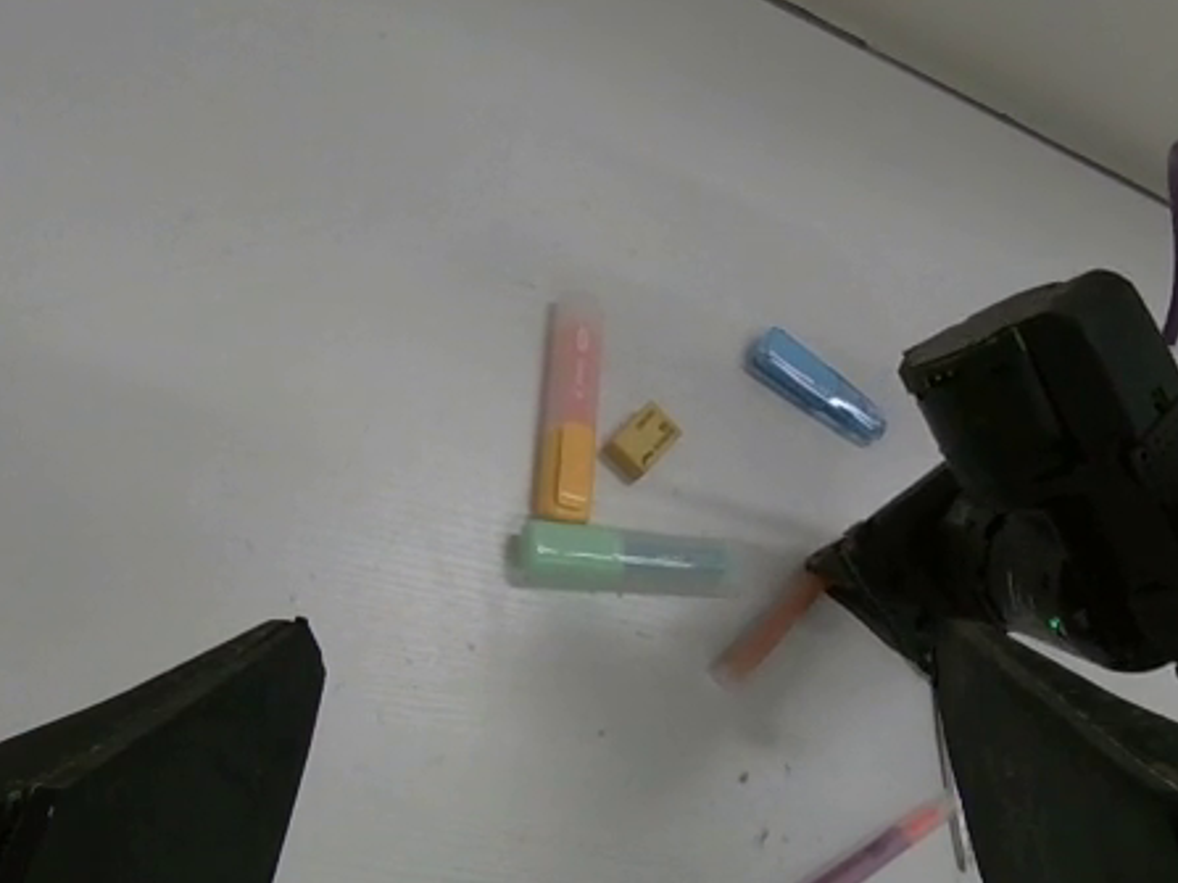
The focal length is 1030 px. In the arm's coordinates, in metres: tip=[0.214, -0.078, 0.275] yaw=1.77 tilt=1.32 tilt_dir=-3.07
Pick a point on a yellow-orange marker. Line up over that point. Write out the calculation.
Yellow-orange marker: at (573, 322)
Going straight down, the gripper lands at: (327, 839)
Gap right in the picture: about 0.084 m
Gap up in the picture: about 0.239 m
Picture right, in the arm's axes = (cos(yaw), sin(yaw)) = (cos(1.77), sin(1.77)) = (-0.198, 0.980)
Picture up, in the arm's axes = (-sin(yaw), cos(yaw)) = (-0.980, -0.198)
Move = gap right * picture right + gap up * picture up = 0.084 * (-0.198, 0.980) + 0.239 * (-0.980, -0.198) = (-0.251, 0.035) m
Target = tip + move = (0.214, -0.078) + (-0.251, 0.035) = (-0.037, -0.043) m
Distance to move = sqrt((-0.251)^2 + 0.035^2) = 0.253 m
Lined up before moving (within 0.02 m)? 0.253 >= 0.02, so no
